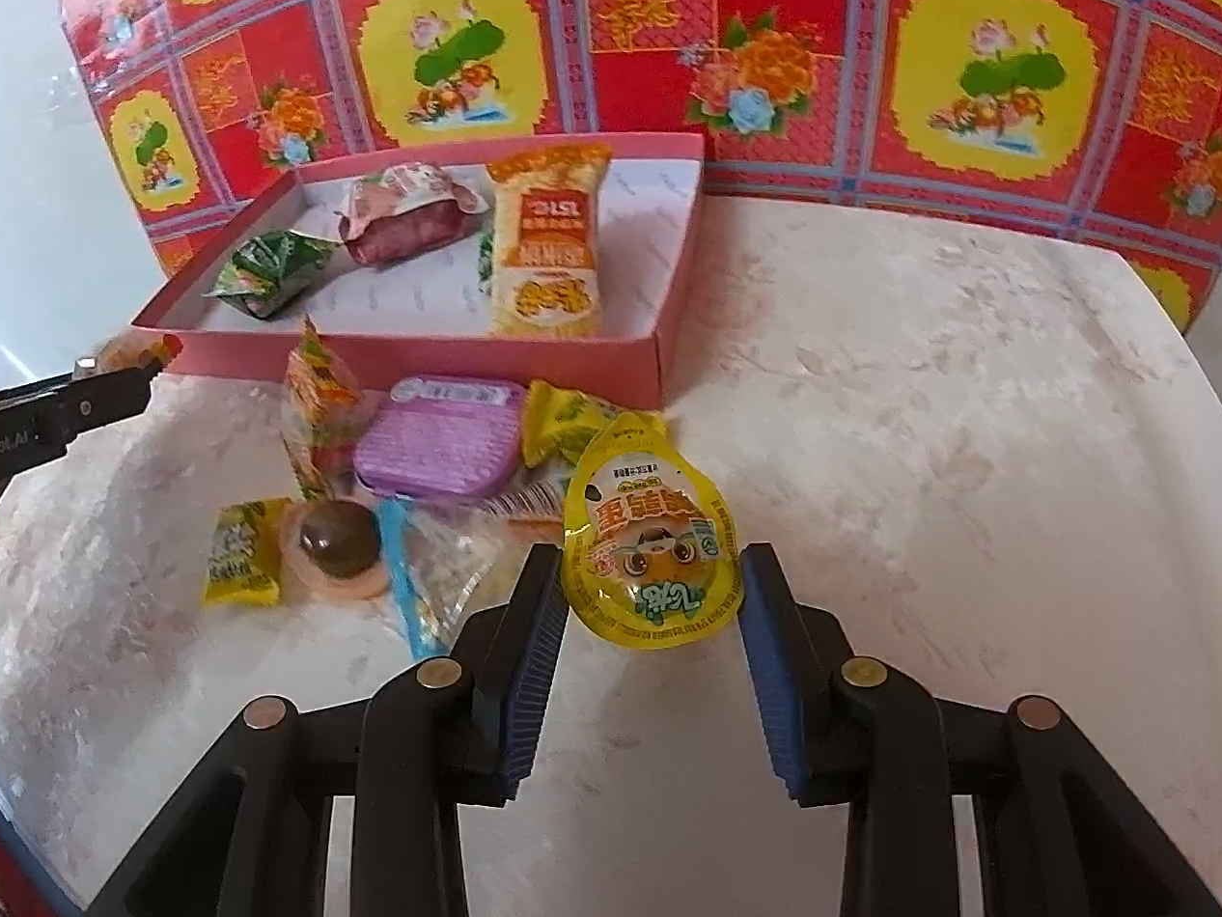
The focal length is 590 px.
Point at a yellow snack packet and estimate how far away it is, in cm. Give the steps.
Pixel: (549, 188)
Edges: (494, 241), (596, 241)
Span in the image = 596 − 494 = 102 px
True span ≈ 3.7 cm
Depth = focal length × true span / span in the image = 590 × 3.7 / 102 = 21.4 cm
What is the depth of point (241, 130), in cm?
30.1
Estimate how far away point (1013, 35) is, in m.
0.210
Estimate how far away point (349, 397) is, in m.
0.166
